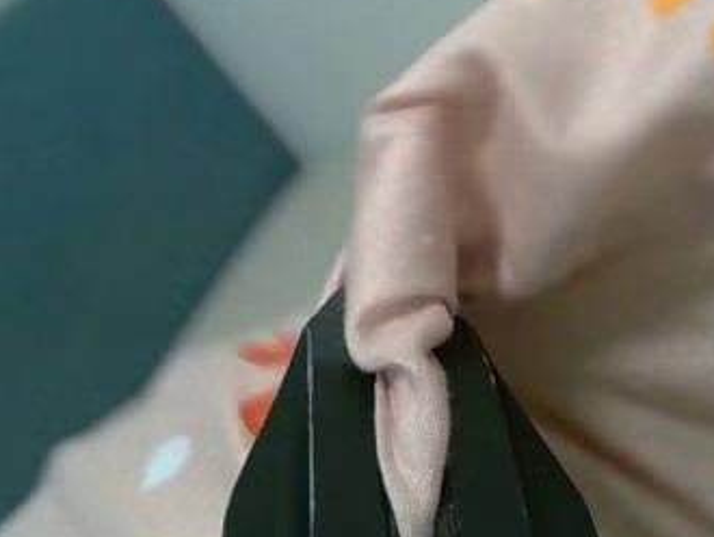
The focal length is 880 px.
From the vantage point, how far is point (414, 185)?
8.4 cm

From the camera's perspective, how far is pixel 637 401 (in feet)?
0.34

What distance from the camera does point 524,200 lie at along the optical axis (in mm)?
89

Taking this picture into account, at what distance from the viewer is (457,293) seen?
87mm

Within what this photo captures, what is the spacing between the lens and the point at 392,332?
0.274 ft

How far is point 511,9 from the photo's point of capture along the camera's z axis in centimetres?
9.2

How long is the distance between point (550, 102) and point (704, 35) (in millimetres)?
15

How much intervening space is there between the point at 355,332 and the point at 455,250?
1.2cm

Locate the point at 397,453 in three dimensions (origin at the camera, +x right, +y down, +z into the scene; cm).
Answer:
(0.3, 1.6, 7.7)

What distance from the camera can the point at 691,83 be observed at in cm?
8.1

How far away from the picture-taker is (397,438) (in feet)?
0.26

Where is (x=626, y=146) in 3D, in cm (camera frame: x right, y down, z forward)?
(2.5, -1.2, 8.3)

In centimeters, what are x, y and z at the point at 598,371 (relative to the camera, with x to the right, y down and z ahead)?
(2.7, 1.1, 10.2)

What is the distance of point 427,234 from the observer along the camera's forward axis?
3.37 inches

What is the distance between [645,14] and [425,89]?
23 mm

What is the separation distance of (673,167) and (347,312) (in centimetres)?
3.4

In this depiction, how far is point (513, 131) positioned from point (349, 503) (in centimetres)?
4.0

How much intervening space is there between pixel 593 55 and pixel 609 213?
0.02 metres
